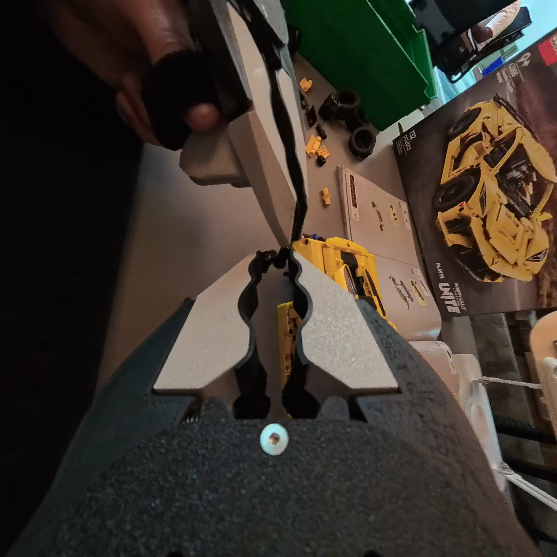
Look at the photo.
the spot at x=148, y=358 observed depth: 7.1 centimetres
the spot at x=502, y=130 observed depth: 36.7 centimetres
the spot at x=402, y=140 observed depth: 48.5 centimetres
the spot at x=472, y=354 observed depth: 47.0 centimetres
